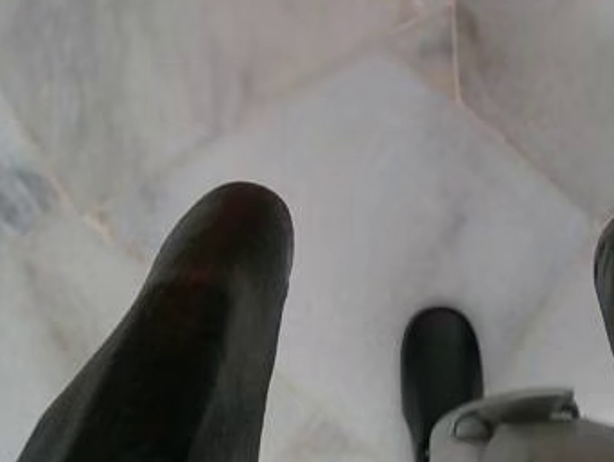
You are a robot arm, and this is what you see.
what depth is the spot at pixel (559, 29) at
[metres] 0.633
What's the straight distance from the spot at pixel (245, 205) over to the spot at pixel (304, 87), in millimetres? 575
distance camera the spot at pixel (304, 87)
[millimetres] 659
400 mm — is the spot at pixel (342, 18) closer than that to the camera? No
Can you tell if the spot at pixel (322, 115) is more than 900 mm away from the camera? No
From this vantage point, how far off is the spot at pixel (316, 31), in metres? 0.658
